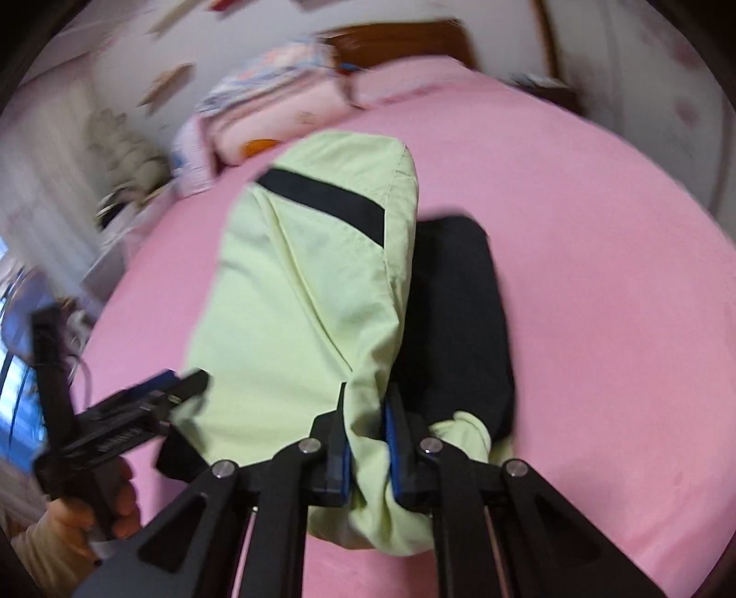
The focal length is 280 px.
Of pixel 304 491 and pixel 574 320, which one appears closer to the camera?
pixel 304 491

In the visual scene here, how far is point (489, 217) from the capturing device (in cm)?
29.3

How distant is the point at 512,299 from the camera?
215mm

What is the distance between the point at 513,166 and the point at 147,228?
1477 mm

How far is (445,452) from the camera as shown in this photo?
7.3cm

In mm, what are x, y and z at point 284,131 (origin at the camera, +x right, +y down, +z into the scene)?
(-368, -797, 984)

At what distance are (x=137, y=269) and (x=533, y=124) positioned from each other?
1.265 m

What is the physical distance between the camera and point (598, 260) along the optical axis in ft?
0.669

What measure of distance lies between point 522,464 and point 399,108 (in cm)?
112.7

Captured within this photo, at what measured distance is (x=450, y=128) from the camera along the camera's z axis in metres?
0.538

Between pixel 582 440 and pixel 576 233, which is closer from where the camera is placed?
pixel 582 440

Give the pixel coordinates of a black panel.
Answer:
(460,299)

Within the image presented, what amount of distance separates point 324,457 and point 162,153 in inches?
88.36

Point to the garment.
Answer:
(299,299)

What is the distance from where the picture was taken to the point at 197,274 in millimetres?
465

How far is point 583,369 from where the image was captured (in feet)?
0.512

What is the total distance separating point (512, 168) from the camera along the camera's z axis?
35.1 centimetres

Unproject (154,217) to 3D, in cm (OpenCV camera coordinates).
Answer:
(-108.7, -50.4, 105.8)

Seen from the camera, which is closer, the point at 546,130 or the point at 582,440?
the point at 582,440
